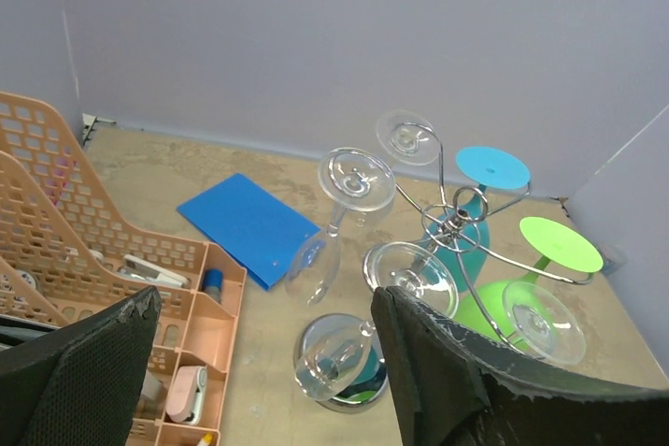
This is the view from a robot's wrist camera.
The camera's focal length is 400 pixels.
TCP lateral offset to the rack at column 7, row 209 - 29.6 centimetres to the left
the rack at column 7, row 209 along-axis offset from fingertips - 21.2 centimetres
